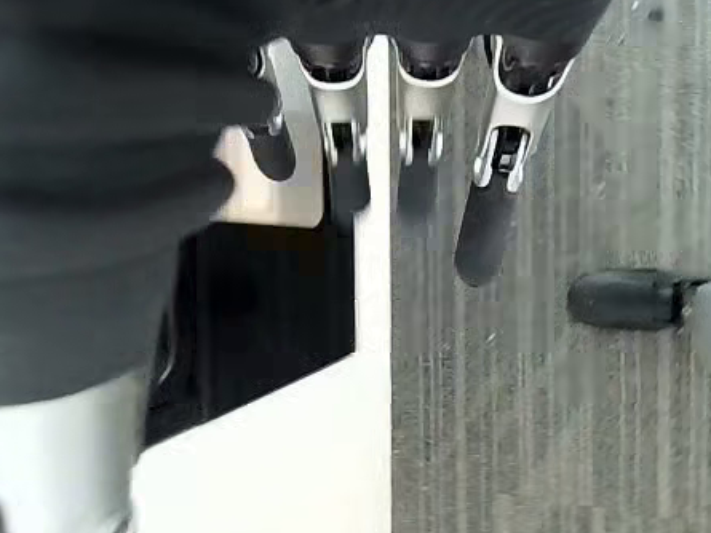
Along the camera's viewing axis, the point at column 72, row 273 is 64 mm out.
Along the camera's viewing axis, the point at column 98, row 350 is 74 mm out.
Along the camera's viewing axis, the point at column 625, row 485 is 560 mm out.
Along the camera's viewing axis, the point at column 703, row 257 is 509 mm out.
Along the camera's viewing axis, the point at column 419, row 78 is 144 mm out.
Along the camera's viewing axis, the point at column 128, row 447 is 110 mm out.
